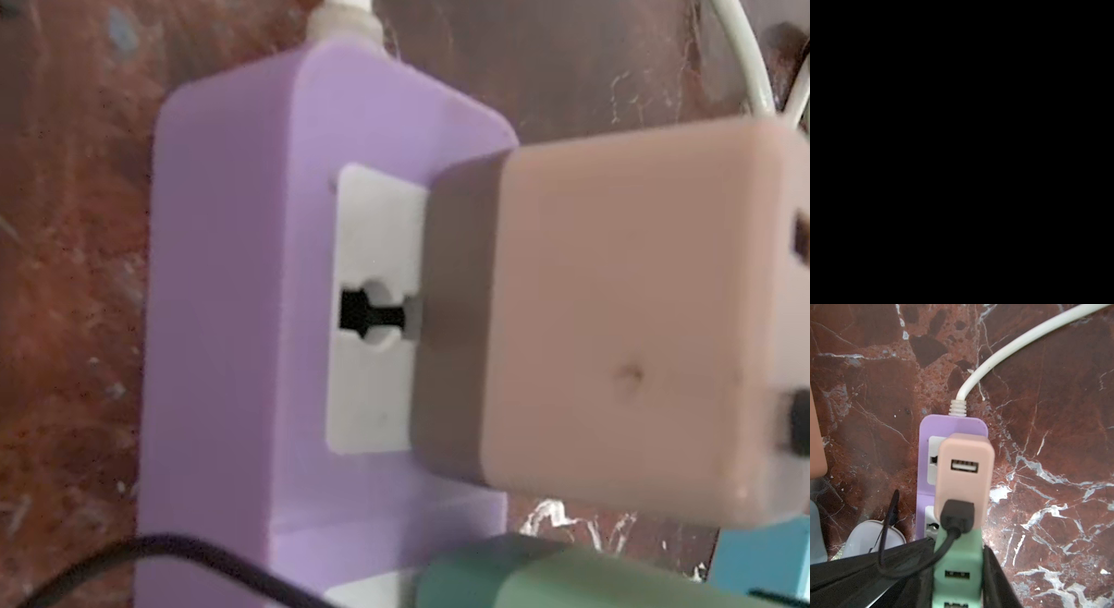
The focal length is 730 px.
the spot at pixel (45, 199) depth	95 mm
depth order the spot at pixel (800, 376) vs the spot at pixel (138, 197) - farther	The spot at pixel (138, 197)
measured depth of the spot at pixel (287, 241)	86 mm
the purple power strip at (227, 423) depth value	89 mm
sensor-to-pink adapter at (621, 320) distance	82 mm
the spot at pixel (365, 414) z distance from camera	93 mm
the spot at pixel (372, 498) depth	94 mm
